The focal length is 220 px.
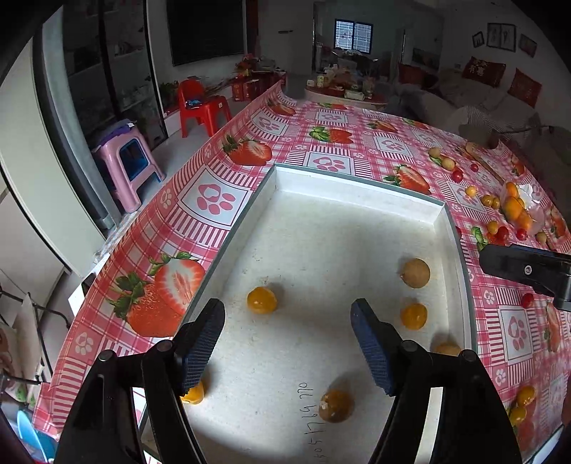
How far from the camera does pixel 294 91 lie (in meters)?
2.949

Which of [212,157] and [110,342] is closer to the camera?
[110,342]

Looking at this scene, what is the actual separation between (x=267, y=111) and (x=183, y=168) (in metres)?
0.309

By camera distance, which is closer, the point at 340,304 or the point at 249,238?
the point at 340,304

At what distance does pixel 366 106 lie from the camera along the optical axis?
134.9 centimetres

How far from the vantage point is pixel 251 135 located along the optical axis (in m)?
0.339

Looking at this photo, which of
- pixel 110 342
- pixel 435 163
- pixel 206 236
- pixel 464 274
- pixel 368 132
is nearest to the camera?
pixel 110 342

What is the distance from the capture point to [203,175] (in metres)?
0.238

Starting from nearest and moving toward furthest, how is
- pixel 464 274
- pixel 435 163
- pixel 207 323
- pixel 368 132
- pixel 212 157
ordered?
pixel 207 323 → pixel 464 274 → pixel 212 157 → pixel 435 163 → pixel 368 132

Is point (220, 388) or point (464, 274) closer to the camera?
point (220, 388)

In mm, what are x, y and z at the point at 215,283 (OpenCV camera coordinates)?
(-54, 29, 157)

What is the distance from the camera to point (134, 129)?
2.897ft

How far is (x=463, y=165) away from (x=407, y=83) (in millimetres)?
3403

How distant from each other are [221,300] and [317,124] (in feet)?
1.344

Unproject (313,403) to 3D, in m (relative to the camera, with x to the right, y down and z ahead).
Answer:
(0.017, 0.104, 0.117)

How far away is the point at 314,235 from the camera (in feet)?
0.695

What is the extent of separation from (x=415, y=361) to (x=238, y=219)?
0.163 m

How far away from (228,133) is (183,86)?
1.826 m

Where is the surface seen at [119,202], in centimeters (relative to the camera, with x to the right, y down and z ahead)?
(-98.7, -24.7, 100.3)

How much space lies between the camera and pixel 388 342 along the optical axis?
0.248 ft

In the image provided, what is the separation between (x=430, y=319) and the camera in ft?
0.500

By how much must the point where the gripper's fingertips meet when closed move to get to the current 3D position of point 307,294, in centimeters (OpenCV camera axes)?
(1.6, 0.5, 4.0)

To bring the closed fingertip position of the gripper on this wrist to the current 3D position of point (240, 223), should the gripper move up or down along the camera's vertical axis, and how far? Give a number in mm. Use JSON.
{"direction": "up", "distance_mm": 52}

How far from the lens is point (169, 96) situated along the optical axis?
144.5 cm

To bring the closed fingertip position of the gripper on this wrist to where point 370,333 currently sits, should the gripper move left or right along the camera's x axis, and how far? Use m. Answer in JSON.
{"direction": "right", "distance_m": 0.035}

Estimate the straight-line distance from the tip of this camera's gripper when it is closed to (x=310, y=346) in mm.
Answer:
43

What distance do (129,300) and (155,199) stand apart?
3.50 inches
